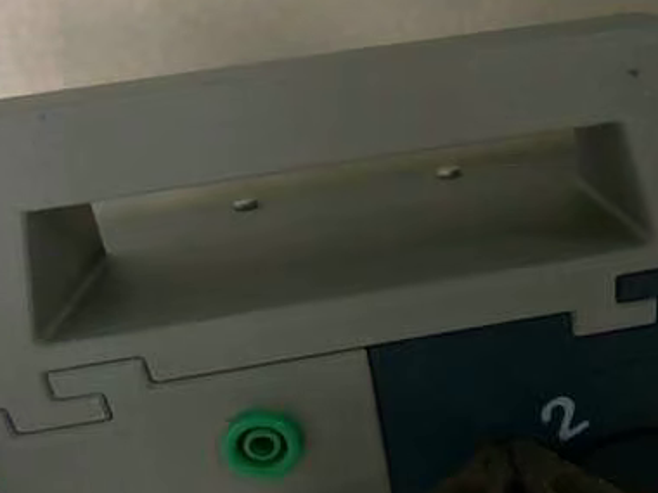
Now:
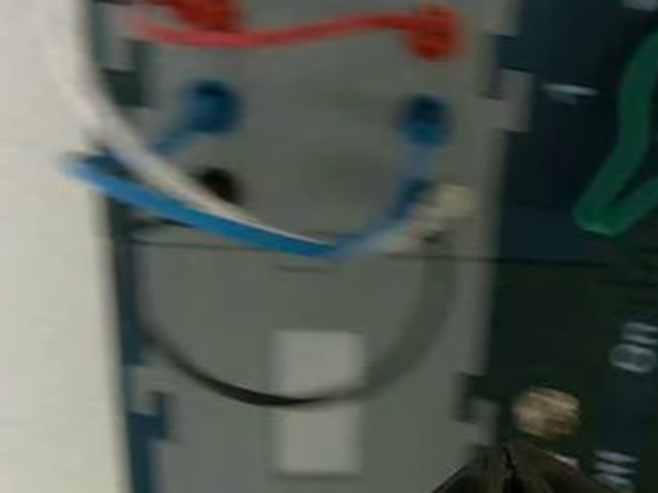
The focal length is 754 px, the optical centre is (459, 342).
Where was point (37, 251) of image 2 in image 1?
out of view
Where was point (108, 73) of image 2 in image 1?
out of view
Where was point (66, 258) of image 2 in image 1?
out of view
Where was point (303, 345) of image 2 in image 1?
out of view
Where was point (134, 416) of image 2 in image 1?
out of view
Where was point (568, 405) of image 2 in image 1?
out of view
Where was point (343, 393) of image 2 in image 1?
out of view
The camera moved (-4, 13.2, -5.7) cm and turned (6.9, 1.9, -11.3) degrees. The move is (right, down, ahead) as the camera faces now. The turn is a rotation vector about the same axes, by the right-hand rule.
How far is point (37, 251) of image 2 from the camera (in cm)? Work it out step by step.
Match in image 1: out of view, so can't triangulate
Estimated depth ≈ 29.4 cm
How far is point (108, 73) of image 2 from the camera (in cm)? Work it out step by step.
Match in image 1: out of view, so can't triangulate
Estimated depth ≈ 19.5 cm
